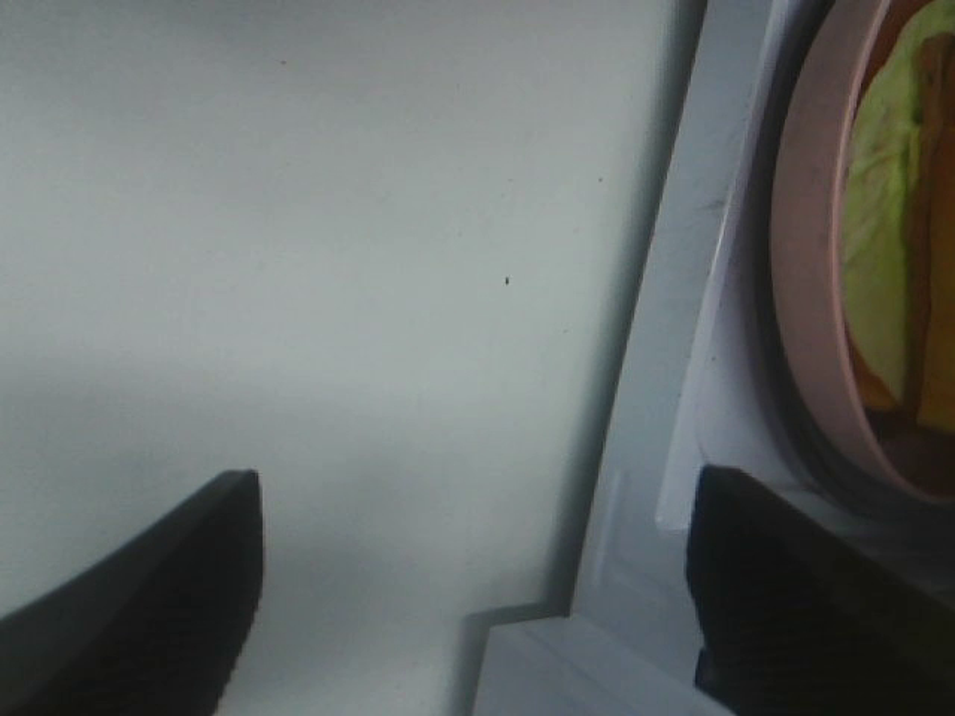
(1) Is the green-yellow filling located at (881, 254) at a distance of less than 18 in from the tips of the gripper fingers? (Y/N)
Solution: Y
